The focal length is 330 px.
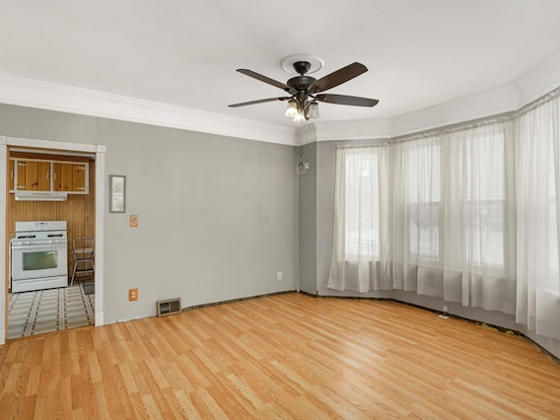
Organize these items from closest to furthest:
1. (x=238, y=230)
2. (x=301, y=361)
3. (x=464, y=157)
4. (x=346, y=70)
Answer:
(x=346, y=70), (x=301, y=361), (x=464, y=157), (x=238, y=230)

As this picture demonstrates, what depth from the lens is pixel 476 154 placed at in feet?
12.5

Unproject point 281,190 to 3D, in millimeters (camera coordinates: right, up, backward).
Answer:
(27, 314, -5443)

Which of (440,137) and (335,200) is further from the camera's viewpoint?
(335,200)

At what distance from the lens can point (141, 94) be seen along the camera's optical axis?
3902mm

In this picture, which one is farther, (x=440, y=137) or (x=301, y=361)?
(x=440, y=137)

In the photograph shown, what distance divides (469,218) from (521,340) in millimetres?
1377

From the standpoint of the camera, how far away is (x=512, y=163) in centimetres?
353

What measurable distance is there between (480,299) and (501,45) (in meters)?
2.67

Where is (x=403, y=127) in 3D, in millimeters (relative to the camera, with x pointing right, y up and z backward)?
(1766, 1174, -4700)

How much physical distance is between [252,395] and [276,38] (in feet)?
8.85

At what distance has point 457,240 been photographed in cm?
402

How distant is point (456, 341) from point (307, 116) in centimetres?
275

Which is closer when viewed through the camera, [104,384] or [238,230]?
[104,384]

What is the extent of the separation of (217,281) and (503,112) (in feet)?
13.6

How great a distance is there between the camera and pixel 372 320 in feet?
13.3

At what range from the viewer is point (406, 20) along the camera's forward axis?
2.33 metres

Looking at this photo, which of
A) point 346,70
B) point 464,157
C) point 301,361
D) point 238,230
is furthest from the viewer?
point 238,230

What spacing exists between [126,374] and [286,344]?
1450mm

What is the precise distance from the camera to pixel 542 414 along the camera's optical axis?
7.13ft

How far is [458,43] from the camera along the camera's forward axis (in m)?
2.65

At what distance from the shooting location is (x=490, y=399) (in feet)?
7.70

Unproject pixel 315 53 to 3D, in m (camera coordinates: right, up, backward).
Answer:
(0.31, 1.33, -2.82)
